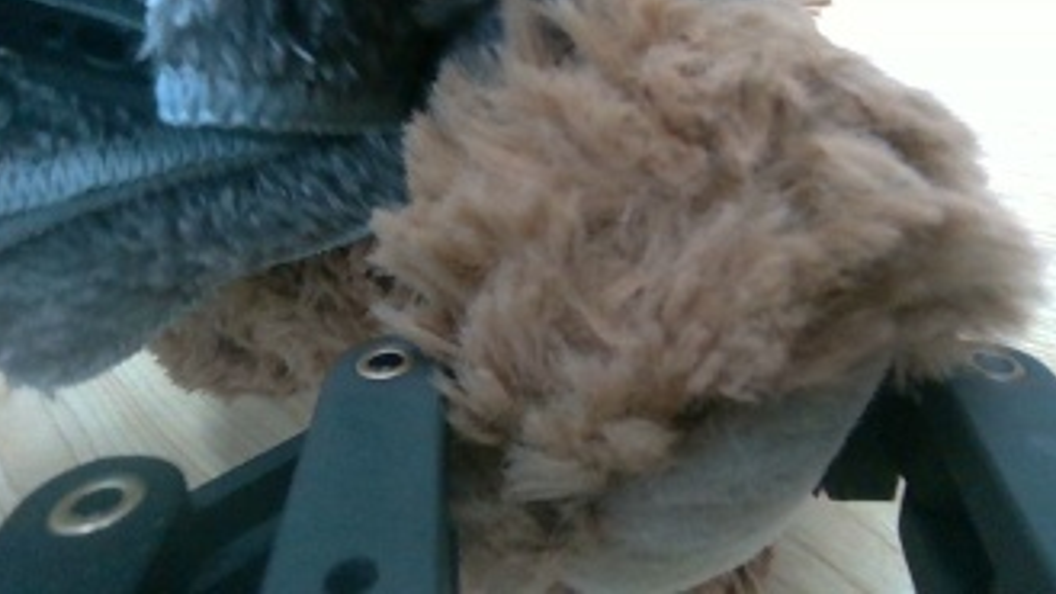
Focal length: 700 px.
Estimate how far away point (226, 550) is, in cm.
6.3
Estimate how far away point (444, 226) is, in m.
0.071
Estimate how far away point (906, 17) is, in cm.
22.3
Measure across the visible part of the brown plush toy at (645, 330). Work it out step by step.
True span ~ 5.7 cm
Edges: (428, 110), (807, 494)
Span in the image = sqrt((807 - 428)**2 + (494 - 110)**2) = 540 px
